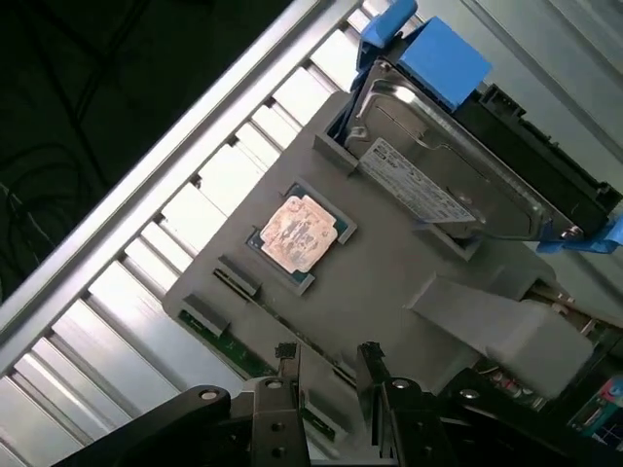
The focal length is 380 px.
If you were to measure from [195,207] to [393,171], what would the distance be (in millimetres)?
151

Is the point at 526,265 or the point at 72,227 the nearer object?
the point at 526,265

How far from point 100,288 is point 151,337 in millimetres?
52

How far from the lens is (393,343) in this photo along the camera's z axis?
0.278 metres

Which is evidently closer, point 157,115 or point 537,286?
point 537,286

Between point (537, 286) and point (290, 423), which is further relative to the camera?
point (537, 286)

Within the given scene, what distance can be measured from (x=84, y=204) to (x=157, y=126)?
0.305 metres

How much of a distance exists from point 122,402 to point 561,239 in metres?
0.301

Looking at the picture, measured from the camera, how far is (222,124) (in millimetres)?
284

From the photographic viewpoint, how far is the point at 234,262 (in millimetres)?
276

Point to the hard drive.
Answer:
(458,200)

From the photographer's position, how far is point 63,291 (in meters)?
0.283

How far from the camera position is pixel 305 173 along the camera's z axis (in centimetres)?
27.7

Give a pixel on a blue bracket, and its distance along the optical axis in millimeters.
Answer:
(442, 60), 125 millimeters

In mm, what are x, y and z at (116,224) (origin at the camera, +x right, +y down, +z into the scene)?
(-144, -10, 283)

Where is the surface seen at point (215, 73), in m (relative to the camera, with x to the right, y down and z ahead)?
(-0.267, -0.465, 1.074)

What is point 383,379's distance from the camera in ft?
0.375

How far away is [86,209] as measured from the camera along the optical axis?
42.58 inches

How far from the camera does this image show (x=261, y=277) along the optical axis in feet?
0.905
